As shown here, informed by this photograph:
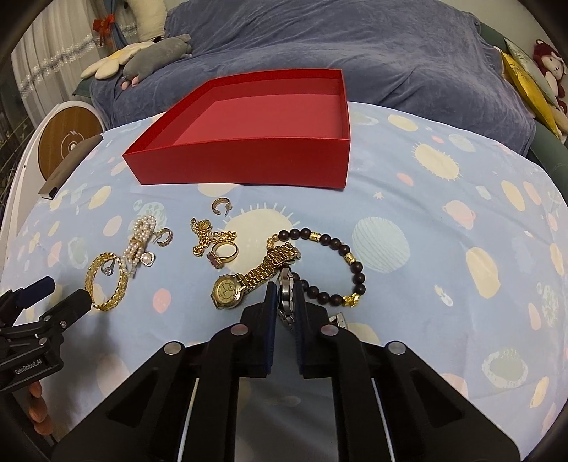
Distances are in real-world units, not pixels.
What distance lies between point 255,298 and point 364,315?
71 mm

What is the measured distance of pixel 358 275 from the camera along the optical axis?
13.8cm

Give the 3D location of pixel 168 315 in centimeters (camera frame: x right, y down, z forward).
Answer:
(-8.3, 6.1, 13.3)

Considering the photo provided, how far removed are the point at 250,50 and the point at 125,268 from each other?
0.974 m

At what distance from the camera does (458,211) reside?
0.162 m

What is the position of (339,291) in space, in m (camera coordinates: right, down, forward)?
(0.036, 0.040, 0.136)

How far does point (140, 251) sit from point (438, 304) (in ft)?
0.789

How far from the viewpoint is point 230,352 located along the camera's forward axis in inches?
2.57

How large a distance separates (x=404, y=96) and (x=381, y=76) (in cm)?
10.1

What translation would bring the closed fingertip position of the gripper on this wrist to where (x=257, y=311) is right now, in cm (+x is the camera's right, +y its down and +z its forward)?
(-1.3, 0.0, -3.4)

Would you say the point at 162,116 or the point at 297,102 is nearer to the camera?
the point at 162,116

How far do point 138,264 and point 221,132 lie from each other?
0.202 m

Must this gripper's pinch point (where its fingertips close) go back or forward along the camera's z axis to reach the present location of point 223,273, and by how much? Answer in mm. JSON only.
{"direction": "forward", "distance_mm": 22}

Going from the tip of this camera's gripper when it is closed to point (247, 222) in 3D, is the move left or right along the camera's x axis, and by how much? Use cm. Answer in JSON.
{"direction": "left", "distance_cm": 3.1}

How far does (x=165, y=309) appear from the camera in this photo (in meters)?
0.137

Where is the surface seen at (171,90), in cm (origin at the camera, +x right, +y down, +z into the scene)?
(-48.2, -59.7, 69.9)

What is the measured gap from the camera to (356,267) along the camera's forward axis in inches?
5.57

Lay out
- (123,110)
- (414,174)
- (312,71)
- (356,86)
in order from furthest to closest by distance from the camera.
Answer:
(123,110)
(356,86)
(312,71)
(414,174)

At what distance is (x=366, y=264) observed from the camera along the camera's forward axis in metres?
0.144

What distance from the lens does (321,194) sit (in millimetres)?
184

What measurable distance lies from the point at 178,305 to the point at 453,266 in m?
0.210

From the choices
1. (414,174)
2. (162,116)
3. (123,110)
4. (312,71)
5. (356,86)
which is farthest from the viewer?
(123,110)

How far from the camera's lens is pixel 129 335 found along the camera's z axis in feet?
0.404

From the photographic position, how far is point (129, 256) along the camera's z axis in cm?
15.1

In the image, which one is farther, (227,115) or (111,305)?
(227,115)

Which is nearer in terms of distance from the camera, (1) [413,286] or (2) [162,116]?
(1) [413,286]

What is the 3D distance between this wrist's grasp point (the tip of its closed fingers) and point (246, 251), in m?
0.048
